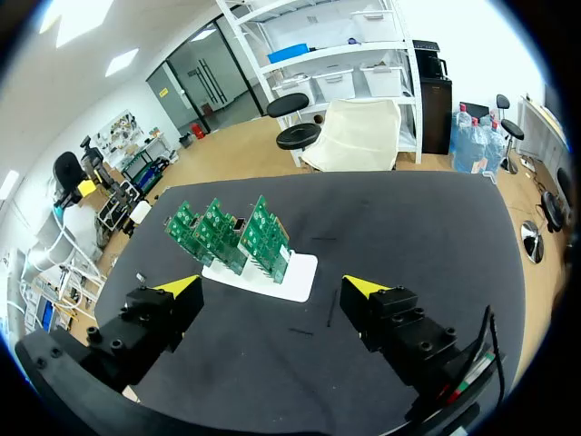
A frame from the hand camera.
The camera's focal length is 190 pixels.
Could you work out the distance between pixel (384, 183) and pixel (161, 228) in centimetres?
66.6 centimeters
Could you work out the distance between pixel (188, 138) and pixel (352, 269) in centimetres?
470.0 centimeters
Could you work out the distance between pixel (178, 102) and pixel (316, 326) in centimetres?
470.0 centimeters
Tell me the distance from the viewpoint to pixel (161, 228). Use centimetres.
56.8 centimeters
